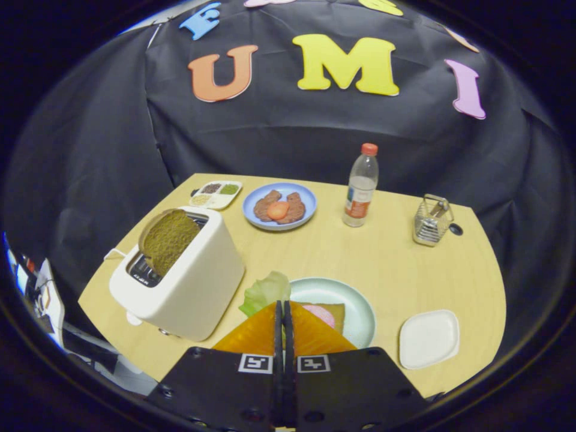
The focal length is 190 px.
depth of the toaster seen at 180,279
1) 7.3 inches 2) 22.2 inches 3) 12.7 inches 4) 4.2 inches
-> 1
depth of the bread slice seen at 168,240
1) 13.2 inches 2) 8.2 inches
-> 2
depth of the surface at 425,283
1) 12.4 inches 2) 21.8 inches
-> 1
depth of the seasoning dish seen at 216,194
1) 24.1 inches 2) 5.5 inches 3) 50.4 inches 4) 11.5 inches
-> 1
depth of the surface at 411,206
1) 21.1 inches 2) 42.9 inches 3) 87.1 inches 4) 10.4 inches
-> 1
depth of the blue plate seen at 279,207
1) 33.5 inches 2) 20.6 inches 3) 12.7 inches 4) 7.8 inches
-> 2
